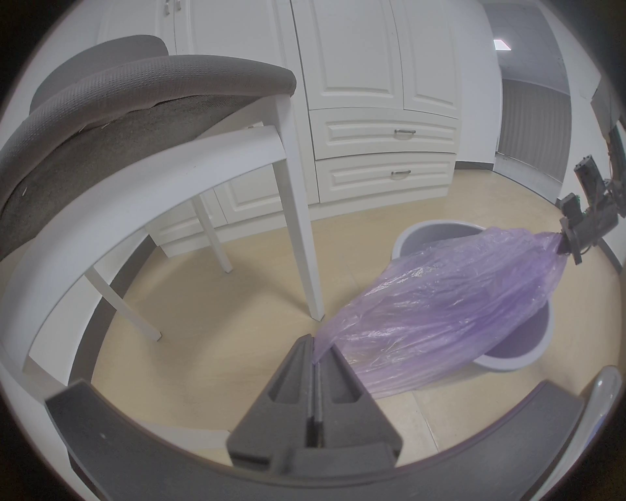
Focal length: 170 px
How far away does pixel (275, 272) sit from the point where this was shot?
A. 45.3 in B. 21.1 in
B. 21.1 in
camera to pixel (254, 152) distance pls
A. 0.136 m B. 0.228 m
A. 0.136 m
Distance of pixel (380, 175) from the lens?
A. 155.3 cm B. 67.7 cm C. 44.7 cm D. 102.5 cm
B. 67.7 cm
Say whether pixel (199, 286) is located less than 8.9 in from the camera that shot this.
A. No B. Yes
A. No
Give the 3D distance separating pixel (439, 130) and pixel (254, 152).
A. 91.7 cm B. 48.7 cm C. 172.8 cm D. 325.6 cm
A. 91.7 cm
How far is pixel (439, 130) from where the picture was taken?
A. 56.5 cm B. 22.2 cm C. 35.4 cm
A. 56.5 cm
